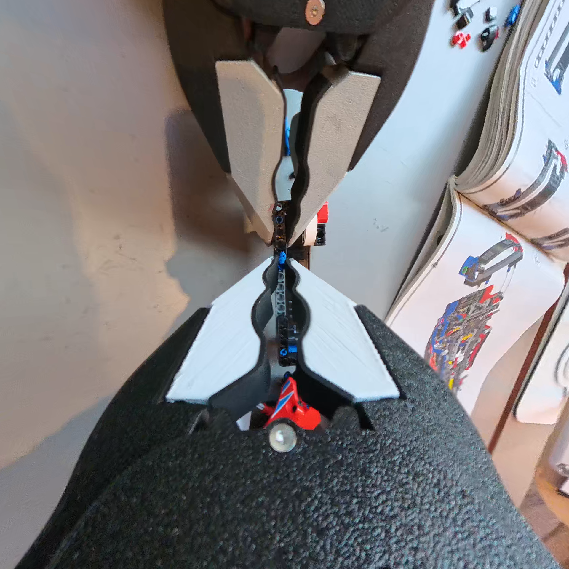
A string stretched from the surface at x=545, y=106 to the surface at x=125, y=428 would measure 353 millimetres.
The range from the camera to the surface at x=190, y=349 is 77 millimetres.
From where the picture was taken, the surface at x=545, y=106 is about 204 millimetres away.
Along the optical axis, the surface at x=543, y=467 is offset behind the surface at x=339, y=353 by 222 millimetres.
Relative to the camera, the surface at x=125, y=428 sits at a depth of 57 millimetres.
Along the camera's viewing axis, the surface at x=419, y=248 is 233 millimetres out.
